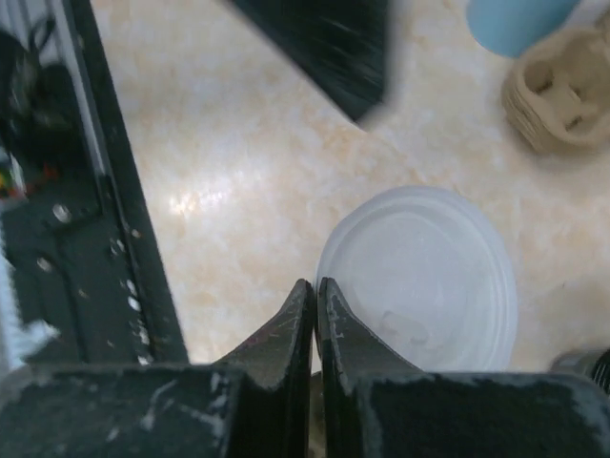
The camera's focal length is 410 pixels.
Query: Out of point (474, 99) and point (507, 325), which one is the farther away?
Result: Point (474, 99).
Query: Along the viewing direction, how far away is point (417, 131)? [centimeters]
Result: I'd estimate 43 centimeters.
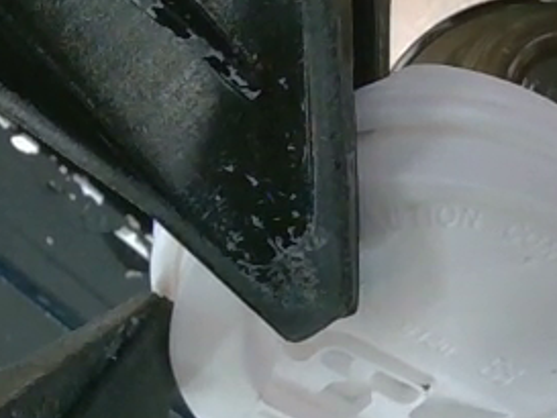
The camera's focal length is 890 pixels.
Query: Along the viewing direction, how far away is point (423, 192)? [centimeters]
Result: I'd estimate 12 centimeters.
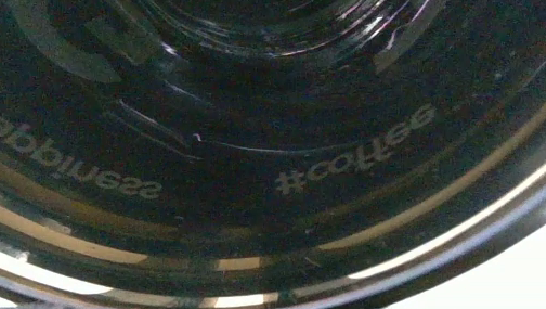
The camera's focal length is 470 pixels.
Query: Along the viewing direction, how far away is point (104, 307)? [centimeters]
Result: I'd estimate 7 centimeters.
